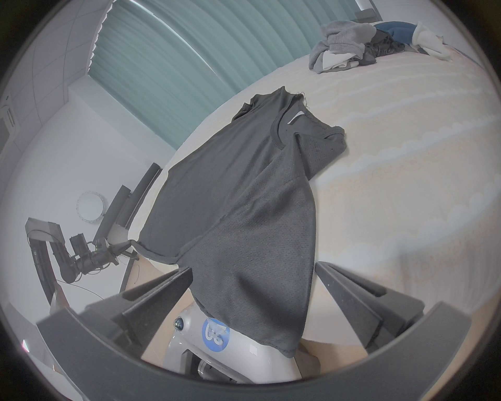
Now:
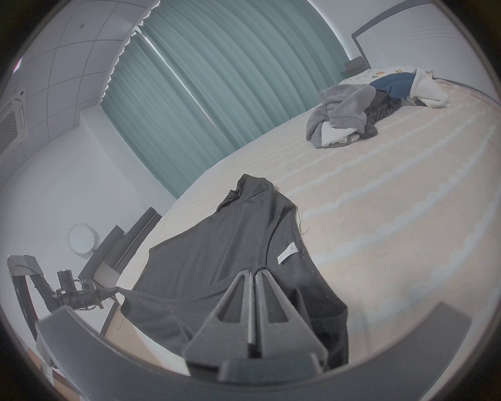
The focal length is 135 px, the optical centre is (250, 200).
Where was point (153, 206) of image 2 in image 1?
[156, 161]
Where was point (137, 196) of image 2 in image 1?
[139, 154]
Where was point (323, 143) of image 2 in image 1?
[324, 67]
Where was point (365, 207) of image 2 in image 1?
[358, 99]
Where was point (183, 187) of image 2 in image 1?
[184, 139]
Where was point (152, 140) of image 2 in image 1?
[147, 95]
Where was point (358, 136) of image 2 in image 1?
[357, 63]
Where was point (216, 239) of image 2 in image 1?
[222, 149]
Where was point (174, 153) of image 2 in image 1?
[172, 104]
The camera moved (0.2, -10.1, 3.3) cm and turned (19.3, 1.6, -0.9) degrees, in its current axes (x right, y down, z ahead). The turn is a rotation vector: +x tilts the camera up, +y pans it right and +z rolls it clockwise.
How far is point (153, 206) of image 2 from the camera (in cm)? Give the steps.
In image 1: (156, 161)
Lens distortion: too large to triangulate
Depth ≈ 212.0 cm
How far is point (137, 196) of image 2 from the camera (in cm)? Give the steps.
In image 1: (139, 154)
Lens distortion: too large to triangulate
Depth ≈ 192.2 cm
